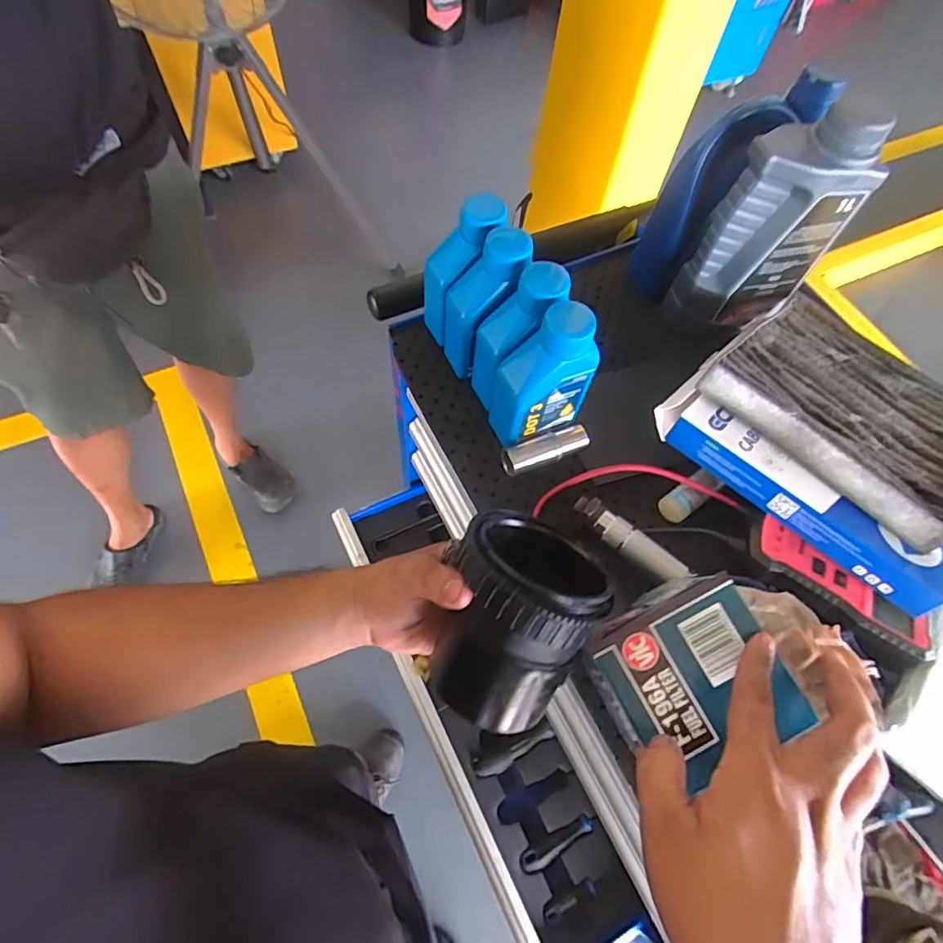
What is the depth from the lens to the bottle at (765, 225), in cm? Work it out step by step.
Edges: (871, 97), (689, 318)
Physical size across the view ≈ 26.7 cm
Size in the image = √((871 − 689)² + (318 − 97)²) = 286 px
Focal length ≈ 550 px
Distance from the camera = focal length × physical size ÷ size in the image = 550 × 26.7 ÷ 286 = 51.3 cm
